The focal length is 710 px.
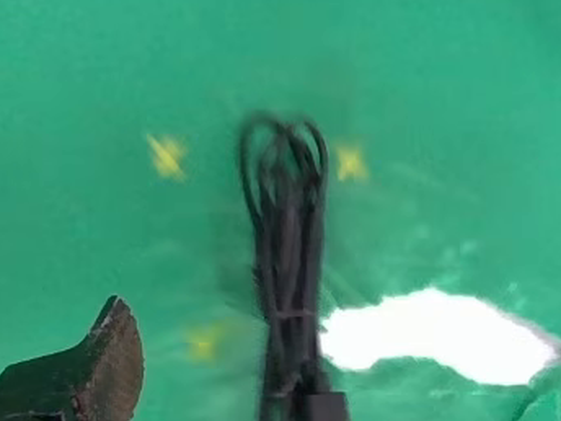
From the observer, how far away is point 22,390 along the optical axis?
0.112 metres

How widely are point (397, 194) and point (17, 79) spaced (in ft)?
0.463

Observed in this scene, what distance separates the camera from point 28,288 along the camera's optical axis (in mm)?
240

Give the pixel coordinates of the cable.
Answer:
(289,281)

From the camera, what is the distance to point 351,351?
0.252 m

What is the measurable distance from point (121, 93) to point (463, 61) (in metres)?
0.133

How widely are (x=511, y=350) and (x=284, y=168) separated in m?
0.109

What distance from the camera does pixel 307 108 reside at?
27.0 cm

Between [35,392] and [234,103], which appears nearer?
[35,392]

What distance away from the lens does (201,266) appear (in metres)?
0.251

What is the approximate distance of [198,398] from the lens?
24.1 cm

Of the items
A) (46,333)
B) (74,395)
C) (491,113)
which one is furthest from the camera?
(491,113)

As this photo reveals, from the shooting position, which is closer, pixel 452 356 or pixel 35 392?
pixel 35 392

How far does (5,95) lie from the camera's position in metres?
0.254

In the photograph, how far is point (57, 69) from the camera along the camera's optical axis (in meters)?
0.259

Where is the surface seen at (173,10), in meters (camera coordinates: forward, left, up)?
(0.271, 0.039, 0.073)

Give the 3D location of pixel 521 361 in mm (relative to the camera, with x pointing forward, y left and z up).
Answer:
(261, -91, -57)

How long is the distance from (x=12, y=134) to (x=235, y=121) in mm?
77
